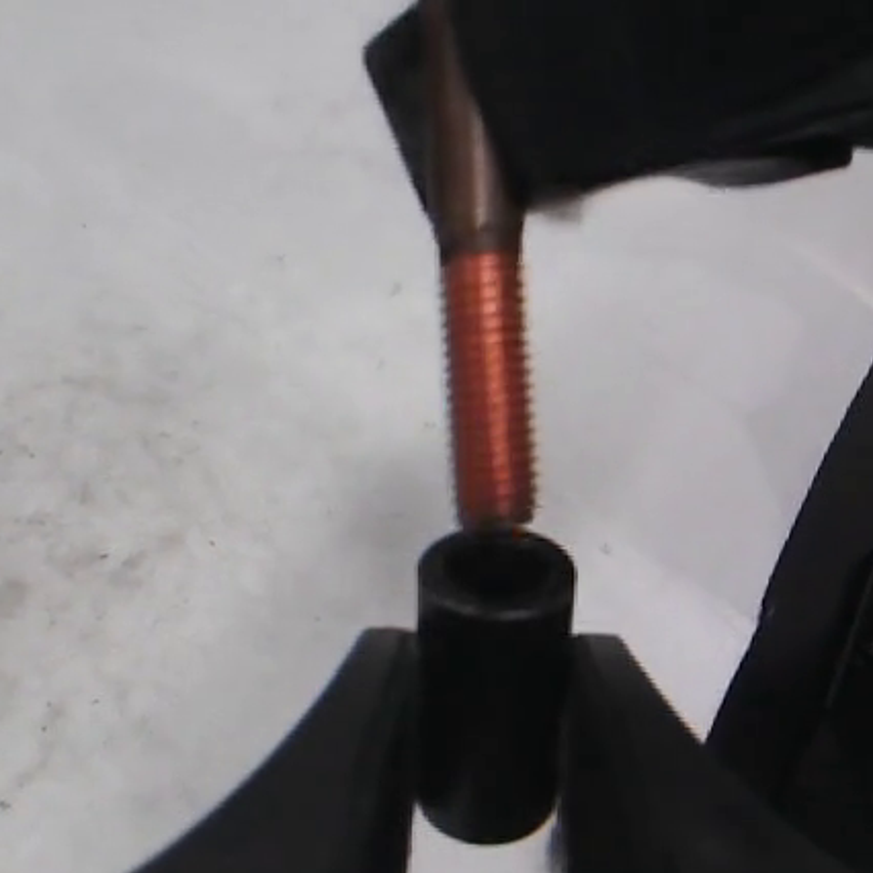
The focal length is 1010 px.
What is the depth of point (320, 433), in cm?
45.8
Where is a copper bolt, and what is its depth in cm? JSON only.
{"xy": [476, 218], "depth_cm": 10.4}
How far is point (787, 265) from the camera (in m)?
0.72
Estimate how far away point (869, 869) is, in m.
0.41
